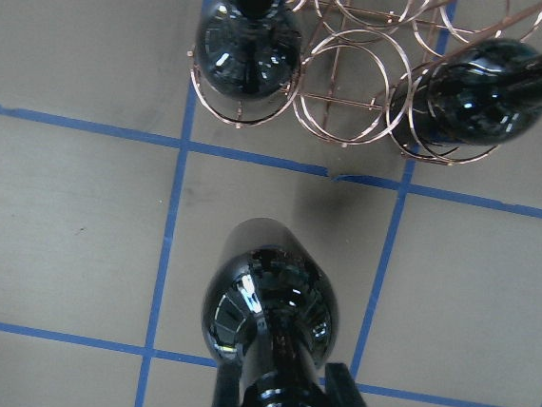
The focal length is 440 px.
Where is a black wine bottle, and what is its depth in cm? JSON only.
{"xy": [248, 40], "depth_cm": 25.2}
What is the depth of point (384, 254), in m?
0.486
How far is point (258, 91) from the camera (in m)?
0.295
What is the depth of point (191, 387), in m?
0.516
